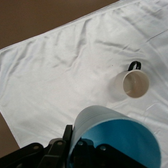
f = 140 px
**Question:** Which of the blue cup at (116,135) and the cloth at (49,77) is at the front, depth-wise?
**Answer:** The blue cup is nearer the lens.

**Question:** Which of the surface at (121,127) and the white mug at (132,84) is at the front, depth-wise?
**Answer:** The surface at (121,127) is nearer the lens.

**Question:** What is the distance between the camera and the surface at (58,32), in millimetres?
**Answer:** It's 482 mm away.

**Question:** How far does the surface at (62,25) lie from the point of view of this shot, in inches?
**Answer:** Around 19.0 in.

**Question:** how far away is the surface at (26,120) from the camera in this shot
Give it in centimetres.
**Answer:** Roughly 49.3 cm.

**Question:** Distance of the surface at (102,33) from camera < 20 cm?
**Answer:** no

